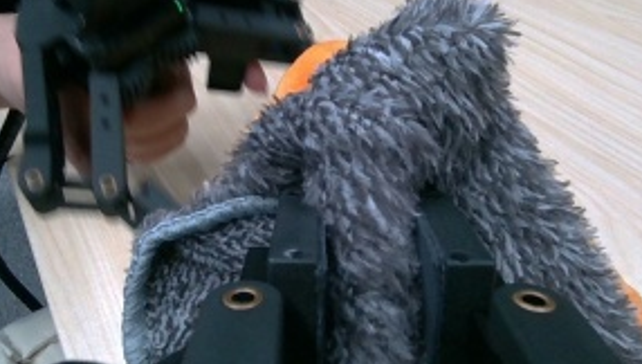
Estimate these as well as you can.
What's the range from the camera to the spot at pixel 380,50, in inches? 3.5 inches
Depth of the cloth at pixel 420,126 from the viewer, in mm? 84 millimeters
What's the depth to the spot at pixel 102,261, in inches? 10.0 inches
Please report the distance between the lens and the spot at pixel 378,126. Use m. 0.083 meters
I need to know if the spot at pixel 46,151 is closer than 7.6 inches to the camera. Yes
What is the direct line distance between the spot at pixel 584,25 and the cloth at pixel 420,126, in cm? 32.2 centimeters
